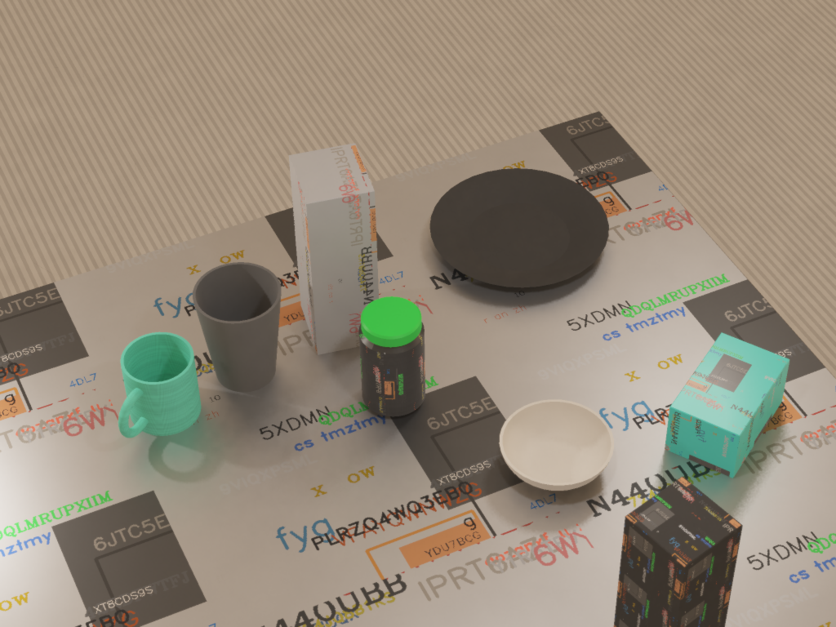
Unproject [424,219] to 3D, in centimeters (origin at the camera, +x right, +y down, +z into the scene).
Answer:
(0.8, -10.7, 205.7)

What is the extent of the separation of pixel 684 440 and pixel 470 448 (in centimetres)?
21.1

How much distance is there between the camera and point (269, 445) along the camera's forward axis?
5.959 ft

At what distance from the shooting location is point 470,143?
3621 millimetres

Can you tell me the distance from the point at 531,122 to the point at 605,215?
1.662 m

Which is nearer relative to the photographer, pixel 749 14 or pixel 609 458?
pixel 609 458

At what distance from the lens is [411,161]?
3.583 m

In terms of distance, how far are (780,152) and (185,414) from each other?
2.050 meters

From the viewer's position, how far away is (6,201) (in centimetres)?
351.4

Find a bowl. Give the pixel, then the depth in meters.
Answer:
(556, 444), 1.806 meters

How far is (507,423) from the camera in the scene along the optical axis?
70.40 inches

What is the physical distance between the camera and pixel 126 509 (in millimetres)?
1759

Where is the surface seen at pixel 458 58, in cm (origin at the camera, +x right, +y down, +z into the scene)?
(8.5, -53.7, 382.3)

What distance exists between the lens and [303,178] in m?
1.784

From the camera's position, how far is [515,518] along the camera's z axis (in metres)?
1.745

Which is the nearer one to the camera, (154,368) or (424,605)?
(424,605)

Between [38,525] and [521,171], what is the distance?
2.280 ft
